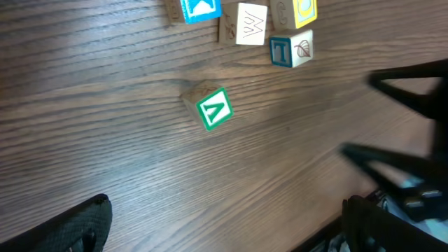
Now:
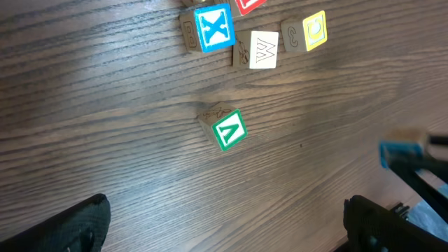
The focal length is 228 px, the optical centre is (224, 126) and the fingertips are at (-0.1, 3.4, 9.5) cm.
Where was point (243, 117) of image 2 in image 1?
[230, 97]
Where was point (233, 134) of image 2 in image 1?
[218, 113]
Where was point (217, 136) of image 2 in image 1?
[202, 115]
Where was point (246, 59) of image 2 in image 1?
[232, 34]
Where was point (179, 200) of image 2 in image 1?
[162, 182]
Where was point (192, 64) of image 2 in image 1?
[176, 37]
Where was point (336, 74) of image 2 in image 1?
[325, 56]
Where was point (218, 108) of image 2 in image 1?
[203, 86]
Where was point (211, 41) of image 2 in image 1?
[195, 11]
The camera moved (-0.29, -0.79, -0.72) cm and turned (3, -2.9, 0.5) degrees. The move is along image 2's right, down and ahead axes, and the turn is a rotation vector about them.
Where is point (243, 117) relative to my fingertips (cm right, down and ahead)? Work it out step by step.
Same point in image 1: (230, 97)
Lens distortion: small
Corrected for the turn = (230, 97) rotated by (-3, 2.9, -0.5) degrees = (241, 109)
Disparity in y = 109 − 117 = -8 px, too small to triangulate
Depth by eye ≈ 24.0 cm
Right of the camera = (x − centre x) × depth / focal length = (243 − 224) × 24.0 / 228 = 2.0 cm
Down from the camera = (y − centre y) × depth / focal length = (117 − 126) × 24.0 / 228 = -0.9 cm
Offset = (right, down, depth) − fingertips = (2.0, -0.9, 24.0) − (-0.1, 3.4, 9.5) = (2.1, -4.3, 14.5) cm
Between the fingers? no
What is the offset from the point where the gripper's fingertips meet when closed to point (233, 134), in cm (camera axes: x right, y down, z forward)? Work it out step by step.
Same point in image 1: (218, 113)
Lens distortion: small
Corrected for the turn = (218, 113) rotated by (-3, 2.9, -0.5) degrees = (229, 125)
Disparity in y = 125 − 134 = -9 px, too small to triangulate
Depth by eye ≈ 20.2 cm
Right of the camera = (x − centre x) × depth / focal length = (233 − 224) × 20.2 / 228 = 0.8 cm
Down from the camera = (y − centre y) × depth / focal length = (134 − 126) × 20.2 / 228 = 0.7 cm
Offset = (right, down, depth) − fingertips = (0.8, 0.7, 20.2) − (-0.1, 3.4, 9.5) = (0.9, -2.7, 10.7) cm
Between the fingers? no
